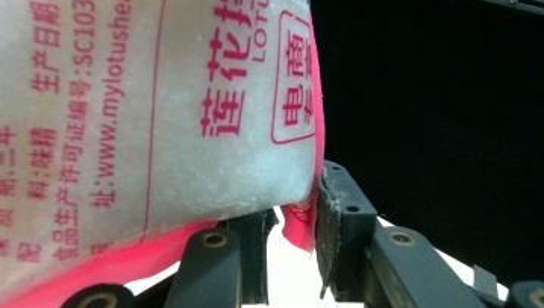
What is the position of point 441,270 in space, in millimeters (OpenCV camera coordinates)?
(33, 22, 63)

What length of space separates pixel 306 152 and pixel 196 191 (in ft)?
0.101

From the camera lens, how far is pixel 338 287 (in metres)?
0.082

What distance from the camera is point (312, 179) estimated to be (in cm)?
9.2

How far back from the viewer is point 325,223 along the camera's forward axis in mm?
88

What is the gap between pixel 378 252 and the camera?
71mm

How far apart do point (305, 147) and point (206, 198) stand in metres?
0.028

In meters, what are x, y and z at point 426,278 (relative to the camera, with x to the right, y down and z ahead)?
(0.029, 0.023, 0.061)

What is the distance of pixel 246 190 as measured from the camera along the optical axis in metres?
0.079

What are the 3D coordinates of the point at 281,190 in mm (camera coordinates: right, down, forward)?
(2, 9, 85)

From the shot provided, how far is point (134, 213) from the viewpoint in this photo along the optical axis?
0.071m

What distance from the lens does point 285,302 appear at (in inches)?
7.59

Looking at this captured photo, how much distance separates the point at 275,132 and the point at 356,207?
1.06 inches

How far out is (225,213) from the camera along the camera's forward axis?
0.261 feet

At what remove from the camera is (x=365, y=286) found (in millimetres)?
79
